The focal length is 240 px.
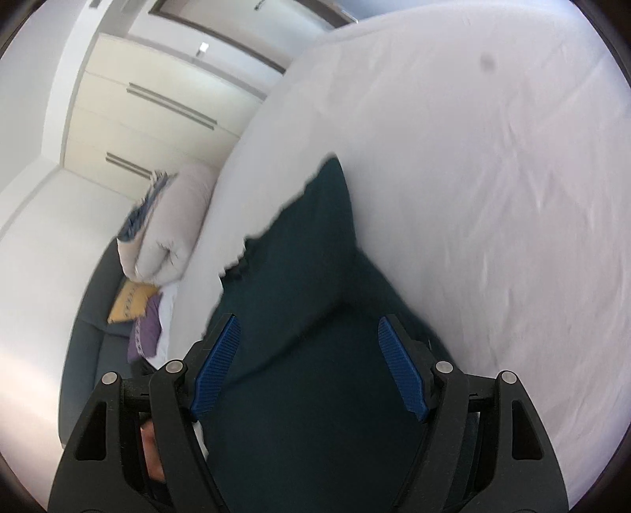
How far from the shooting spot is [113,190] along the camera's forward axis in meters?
2.187

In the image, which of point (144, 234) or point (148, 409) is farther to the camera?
point (144, 234)

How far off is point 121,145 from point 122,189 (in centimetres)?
59.5

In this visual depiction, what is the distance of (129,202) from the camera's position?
7.766 ft

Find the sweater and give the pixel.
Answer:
[315,414]

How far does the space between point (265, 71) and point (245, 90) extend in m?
0.277

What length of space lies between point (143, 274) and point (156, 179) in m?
0.757

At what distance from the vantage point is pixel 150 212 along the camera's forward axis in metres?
1.342

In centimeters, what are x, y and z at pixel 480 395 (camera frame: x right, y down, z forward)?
(6.2, 4.9, 6.1)

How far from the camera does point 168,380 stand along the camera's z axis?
0.213ft

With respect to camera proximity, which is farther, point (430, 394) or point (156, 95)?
point (156, 95)

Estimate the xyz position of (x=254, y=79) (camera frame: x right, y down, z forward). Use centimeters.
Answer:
(-54.4, -175.9, 185.8)

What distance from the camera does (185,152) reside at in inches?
87.28

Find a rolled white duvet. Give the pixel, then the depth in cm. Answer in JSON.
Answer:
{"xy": [170, 233], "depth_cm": 130.1}

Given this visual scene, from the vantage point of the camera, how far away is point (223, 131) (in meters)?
2.179

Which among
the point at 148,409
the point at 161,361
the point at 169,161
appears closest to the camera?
the point at 148,409

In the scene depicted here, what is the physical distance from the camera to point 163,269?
1369 millimetres

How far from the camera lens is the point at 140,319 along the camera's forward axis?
1355 mm

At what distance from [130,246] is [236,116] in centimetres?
160.8
